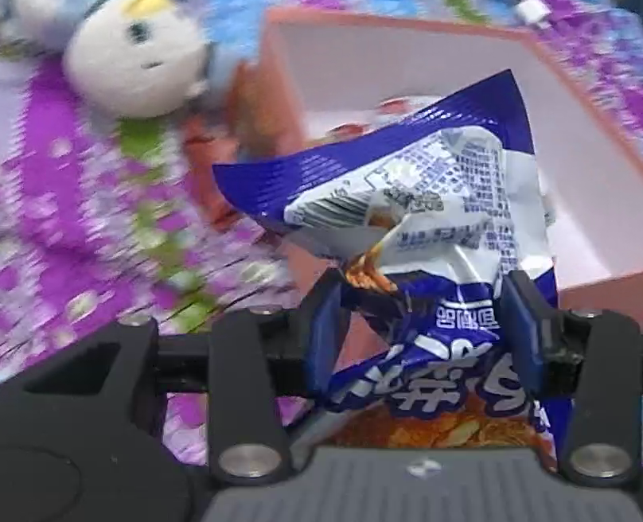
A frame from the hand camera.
How far does the open pink box at (619, 155) lie from the point of view of this shot? Tell me briefly. Write "skip" for anything that's not in the picture.

The depth is 19.7 in.

Can you see the plush doll? True or false?

true

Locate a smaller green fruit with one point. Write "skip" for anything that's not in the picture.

skip

camera to the spot at pixel (25, 241) distance pls
Tell me briefly.

I'd say 16.7 in.

